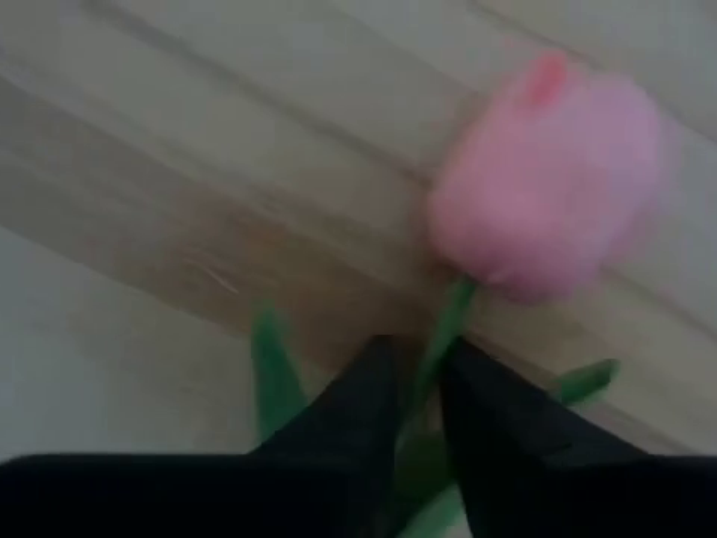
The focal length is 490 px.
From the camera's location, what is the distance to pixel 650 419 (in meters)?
0.115

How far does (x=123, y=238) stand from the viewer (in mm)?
107

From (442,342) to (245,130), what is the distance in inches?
2.47

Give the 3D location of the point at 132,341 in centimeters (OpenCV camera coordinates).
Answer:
(-5.1, 1.6, 11.0)

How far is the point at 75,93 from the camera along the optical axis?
0.340 feet

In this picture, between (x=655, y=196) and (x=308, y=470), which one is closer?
(x=308, y=470)

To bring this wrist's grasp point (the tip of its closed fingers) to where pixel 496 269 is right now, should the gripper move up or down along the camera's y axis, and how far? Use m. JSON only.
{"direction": "up", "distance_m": 0.019}

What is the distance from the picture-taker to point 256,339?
0.361 feet

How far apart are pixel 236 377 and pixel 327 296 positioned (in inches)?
1.10

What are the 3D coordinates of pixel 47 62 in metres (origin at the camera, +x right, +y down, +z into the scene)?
(-0.065, -0.043, 0.103)

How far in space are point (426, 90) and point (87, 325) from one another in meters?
0.091

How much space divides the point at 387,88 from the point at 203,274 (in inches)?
2.24

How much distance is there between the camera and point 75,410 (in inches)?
4.42

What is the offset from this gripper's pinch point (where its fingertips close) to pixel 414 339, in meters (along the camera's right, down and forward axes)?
(-0.001, -0.003, 0.003)

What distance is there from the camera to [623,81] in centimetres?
10.5

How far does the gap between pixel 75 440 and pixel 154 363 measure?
0.026 meters

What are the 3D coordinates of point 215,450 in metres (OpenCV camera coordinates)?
(-0.033, 0.042, 0.114)

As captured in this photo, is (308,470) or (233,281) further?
(233,281)

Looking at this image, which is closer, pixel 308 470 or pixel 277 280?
pixel 308 470

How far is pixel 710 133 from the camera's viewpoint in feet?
0.349

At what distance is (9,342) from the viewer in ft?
0.361

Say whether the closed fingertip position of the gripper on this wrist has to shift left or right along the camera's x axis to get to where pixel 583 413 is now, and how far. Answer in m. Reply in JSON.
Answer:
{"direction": "right", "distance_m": 0.040}

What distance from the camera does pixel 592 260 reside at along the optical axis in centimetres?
9.2

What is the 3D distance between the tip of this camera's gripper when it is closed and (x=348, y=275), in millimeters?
24

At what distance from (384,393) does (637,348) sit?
0.073 meters
